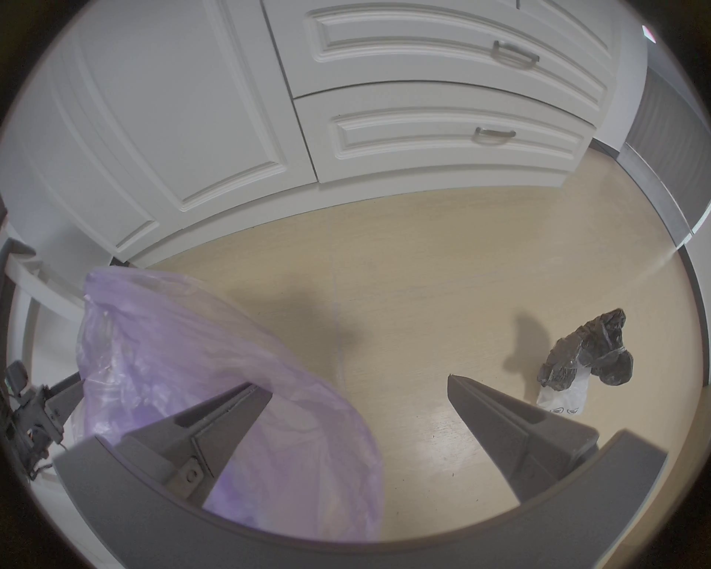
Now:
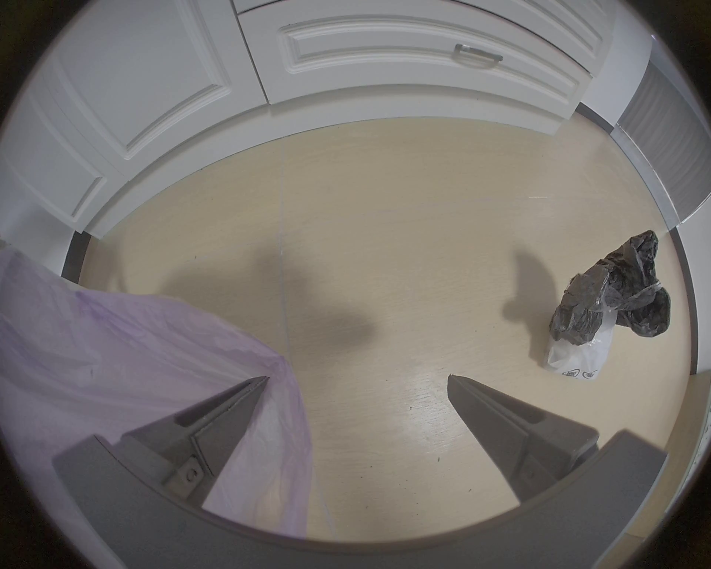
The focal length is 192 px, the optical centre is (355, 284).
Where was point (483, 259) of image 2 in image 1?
[490, 325]
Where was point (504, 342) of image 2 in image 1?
[503, 389]
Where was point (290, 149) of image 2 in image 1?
[335, 221]
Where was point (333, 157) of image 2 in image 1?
[372, 234]
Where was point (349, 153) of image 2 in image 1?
[385, 230]
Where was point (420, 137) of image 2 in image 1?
[442, 213]
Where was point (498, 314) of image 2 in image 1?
[499, 367]
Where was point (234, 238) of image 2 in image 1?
[294, 301]
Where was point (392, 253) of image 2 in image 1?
[422, 323]
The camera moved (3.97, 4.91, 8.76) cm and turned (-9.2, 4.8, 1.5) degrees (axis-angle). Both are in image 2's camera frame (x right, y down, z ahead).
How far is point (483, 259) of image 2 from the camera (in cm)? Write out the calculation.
Same point in image 1: (490, 325)
Lens distortion: too large to triangulate
Estimated depth ≈ 22.3 cm
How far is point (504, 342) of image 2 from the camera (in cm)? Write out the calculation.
Same point in image 1: (503, 389)
Lens distortion: too large to triangulate
Estimated depth ≈ 18.9 cm
